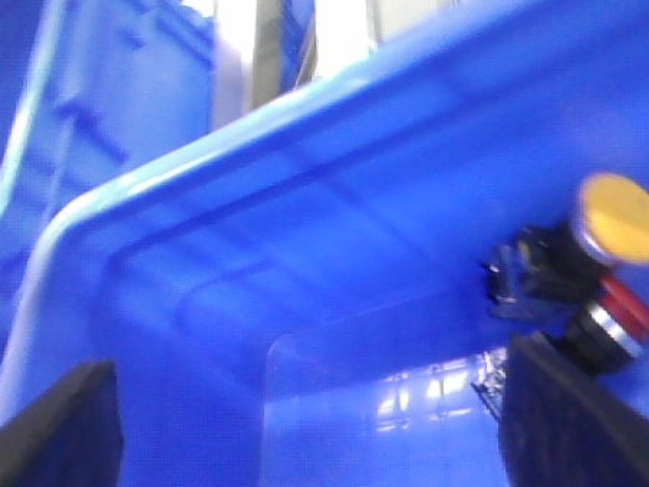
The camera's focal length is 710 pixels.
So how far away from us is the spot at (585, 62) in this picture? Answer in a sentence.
It's about 23.9 centimetres away.

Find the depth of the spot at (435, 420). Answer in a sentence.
It's roughly 35.7 centimetres from the lens.

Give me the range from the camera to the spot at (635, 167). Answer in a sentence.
It's 29.2 centimetres away.

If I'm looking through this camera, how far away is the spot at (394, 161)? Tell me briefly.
28.4 centimetres or so.

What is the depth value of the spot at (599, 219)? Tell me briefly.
Maybe 28.0 centimetres.

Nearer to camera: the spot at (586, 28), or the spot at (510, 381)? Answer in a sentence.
The spot at (510, 381) is closest.

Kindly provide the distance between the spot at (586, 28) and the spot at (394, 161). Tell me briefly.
Close to 8.7 centimetres.

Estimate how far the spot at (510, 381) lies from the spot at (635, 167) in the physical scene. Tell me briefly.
roughly 20.8 centimetres

